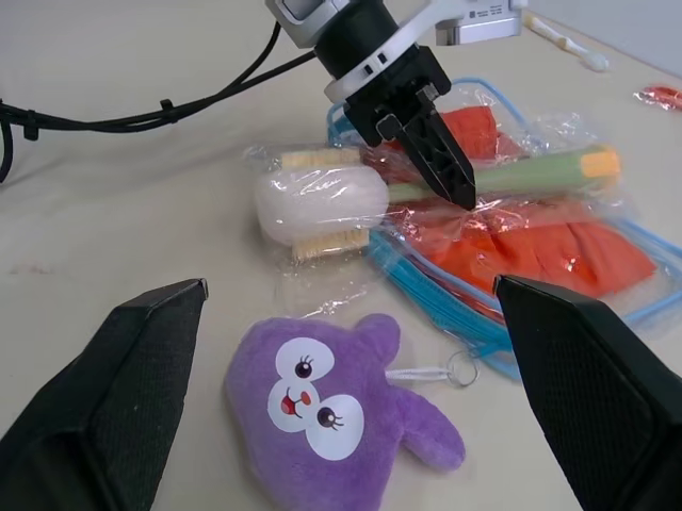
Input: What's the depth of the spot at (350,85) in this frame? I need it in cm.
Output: 23.2 cm from the camera.
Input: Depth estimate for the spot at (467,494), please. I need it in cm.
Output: 18.1 cm from the camera.
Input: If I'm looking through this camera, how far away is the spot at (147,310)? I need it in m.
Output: 0.074 m or so.
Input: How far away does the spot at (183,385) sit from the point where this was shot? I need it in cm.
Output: Estimated at 8.7 cm.
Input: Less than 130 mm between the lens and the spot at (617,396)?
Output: yes
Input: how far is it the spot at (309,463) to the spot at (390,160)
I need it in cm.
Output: My estimate is 20.5 cm.
